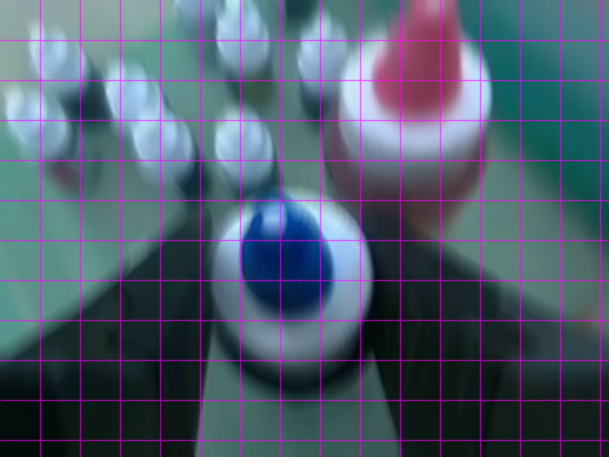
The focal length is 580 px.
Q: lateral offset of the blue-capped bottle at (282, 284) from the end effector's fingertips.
0.1 in left to line up with the blue-capped bottle at (282, 284).
